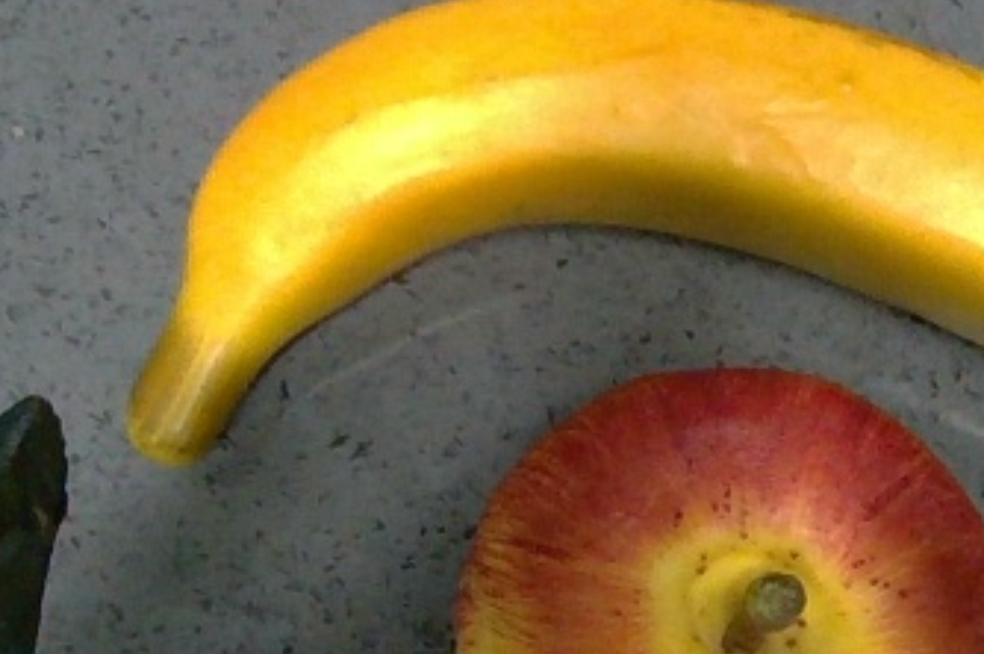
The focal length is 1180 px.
**Does the long banana seen at <849, 154> lie on the left-hand or right-hand side of the gripper?**
Right.

**Does the TCP fall short of the long banana seen at <849, 154> after 20 centimeters along its heading?**
No.

